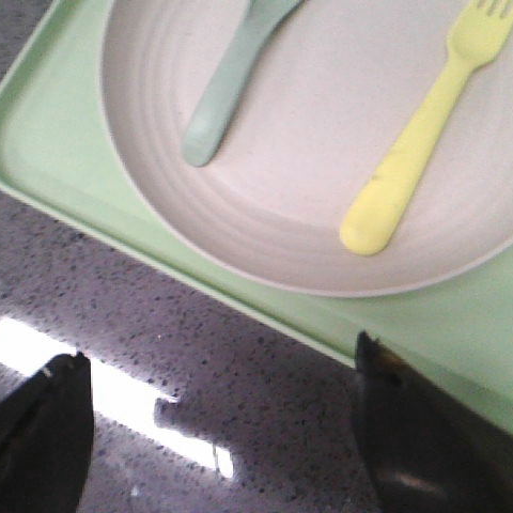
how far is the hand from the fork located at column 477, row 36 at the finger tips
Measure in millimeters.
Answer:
~240 millimeters
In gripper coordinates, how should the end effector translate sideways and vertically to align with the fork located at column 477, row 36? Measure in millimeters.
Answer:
right 129 millimeters, up 75 millimeters
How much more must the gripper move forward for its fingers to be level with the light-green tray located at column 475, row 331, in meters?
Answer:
~0.113 meters
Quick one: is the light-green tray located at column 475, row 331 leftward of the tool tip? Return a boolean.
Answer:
false
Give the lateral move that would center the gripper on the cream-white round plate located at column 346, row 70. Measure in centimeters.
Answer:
right 6.6 centimeters
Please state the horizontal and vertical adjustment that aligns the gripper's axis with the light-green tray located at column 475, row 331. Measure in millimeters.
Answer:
right 116 millimeters, down 50 millimeters
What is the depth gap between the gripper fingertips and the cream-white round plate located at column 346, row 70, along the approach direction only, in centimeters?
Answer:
~18.7 centimeters
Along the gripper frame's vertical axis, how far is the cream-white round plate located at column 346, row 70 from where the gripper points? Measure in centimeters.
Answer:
up 5.9 centimeters
